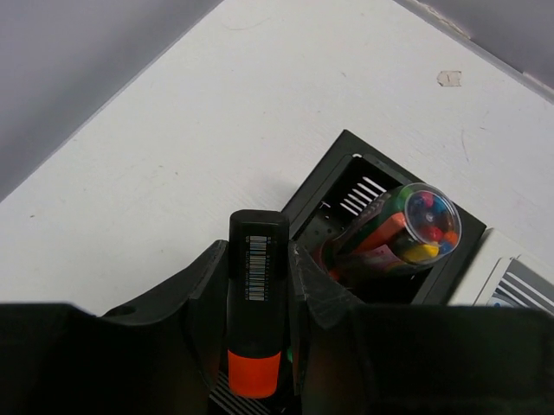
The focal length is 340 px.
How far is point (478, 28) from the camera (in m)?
0.41
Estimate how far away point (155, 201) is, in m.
0.34
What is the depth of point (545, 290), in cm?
20.3
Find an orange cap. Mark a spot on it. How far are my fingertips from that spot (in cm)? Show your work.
Where the fingertips would meet: pixel (258, 249), depth ≈ 14.9 cm
Orange cap: pixel (253, 376), depth ≈ 15.7 cm
Ahead = object depth - fingertip depth = 15.7 - 14.9 = 0.8 cm
Right of the fingertips ≈ -0.3 cm
Down from the fingertips ≈ 6.0 cm
Straight-line distance = sqrt(ahead^2 + right^2 + down^2) = sqrt(0.8^2 + (-0.3)^2 + 6.0^2) = 6.1 cm
